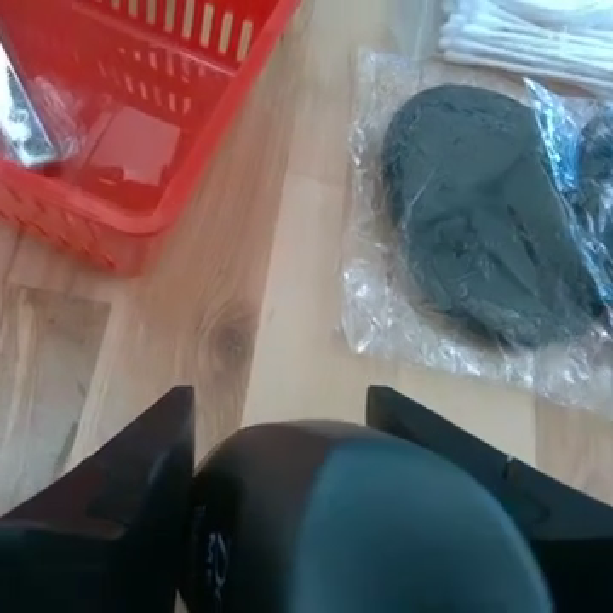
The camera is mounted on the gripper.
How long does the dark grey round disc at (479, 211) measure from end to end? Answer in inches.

4 in

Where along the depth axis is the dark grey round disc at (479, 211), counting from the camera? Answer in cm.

18 cm

